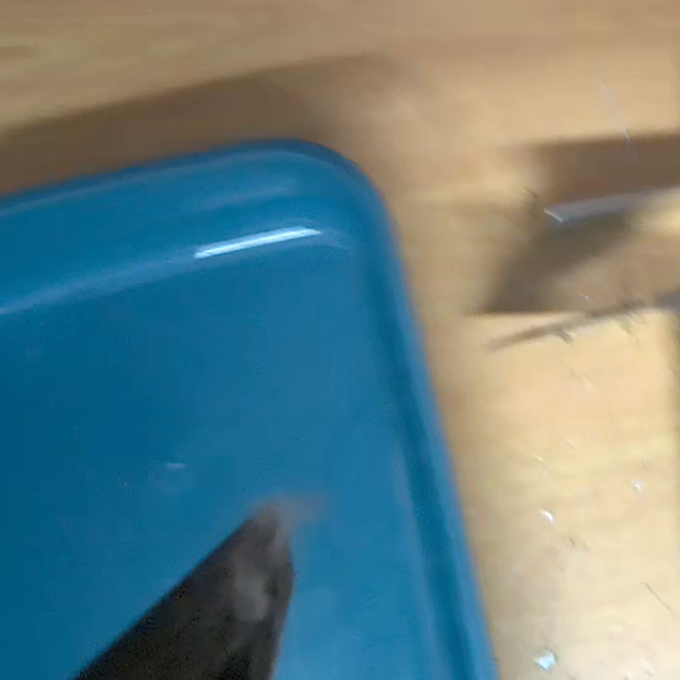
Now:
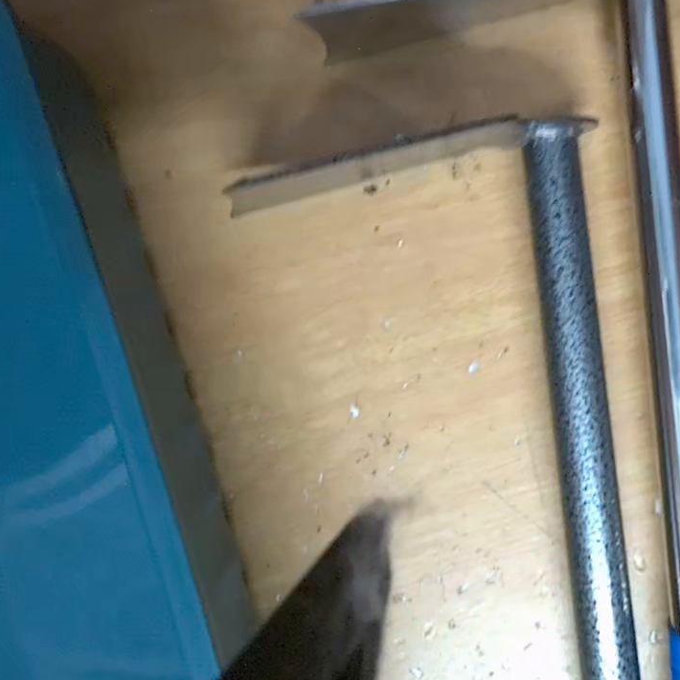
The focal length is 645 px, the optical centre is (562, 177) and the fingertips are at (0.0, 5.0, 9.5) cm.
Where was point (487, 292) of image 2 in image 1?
[650, 423]
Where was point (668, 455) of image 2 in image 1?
out of view
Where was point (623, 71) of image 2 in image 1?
out of view
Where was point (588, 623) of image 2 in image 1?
out of view
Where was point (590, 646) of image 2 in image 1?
out of view
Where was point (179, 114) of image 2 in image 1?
[428, 274]
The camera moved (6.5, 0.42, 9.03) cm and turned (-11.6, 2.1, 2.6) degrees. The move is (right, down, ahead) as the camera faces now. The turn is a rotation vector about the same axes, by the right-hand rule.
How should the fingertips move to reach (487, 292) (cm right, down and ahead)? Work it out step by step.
Same point in image 1: (650, 423)
Lens distortion: small
Without the rotation = (650, 423) rotated by (11.6, -2.1, -2.6) degrees = (630, 278)
Parallax in x = 630 - 487 = 143 px
Pixels from centre = 630 - 562 = 68 px
Depth = (focal length * move right - pixels from centre * move ahead) / parallax = (645 * 6.5 - 68 * 9.03) / 143 = (4192.5 - 614.04) / 143 = 3578.46 / 143 = 25.0 cm
Right of the camera ~ -2.9 cm
Down from the camera ~ 4.2 cm
From the fingertips = (right, down, depth) - fingertips = (-2.9, 4.2, 25.0) - (0.0, 5.0, 9.5) = (-2.9, -0.8, 15.5) cm
Between the fingers? no
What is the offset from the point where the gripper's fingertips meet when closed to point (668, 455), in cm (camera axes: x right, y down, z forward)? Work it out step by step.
Same point in image 1: out of view, so can't triangulate
Depth by eye ~ 23.6 cm
Right of the camera ~ 3.9 cm
Down from the camera ~ 9.5 cm
From the fingertips = (right, down, depth) - fingertips = (3.9, 9.5, 23.6) - (0.0, 5.0, 9.5) = (3.9, 4.5, 14.1) cm
Between the fingers? no
